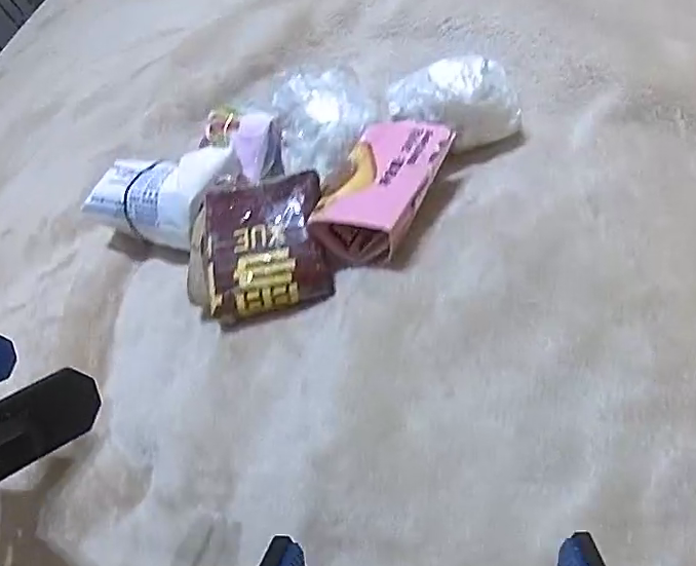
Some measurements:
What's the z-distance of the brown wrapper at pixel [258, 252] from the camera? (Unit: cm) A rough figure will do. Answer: 25
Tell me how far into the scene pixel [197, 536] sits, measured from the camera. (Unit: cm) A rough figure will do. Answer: 23
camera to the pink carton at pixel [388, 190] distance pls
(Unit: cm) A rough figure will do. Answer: 24
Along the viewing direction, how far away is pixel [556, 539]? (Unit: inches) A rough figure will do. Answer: 7
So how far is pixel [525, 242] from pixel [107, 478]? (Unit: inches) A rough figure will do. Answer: 8
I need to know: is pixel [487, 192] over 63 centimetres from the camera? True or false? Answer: false
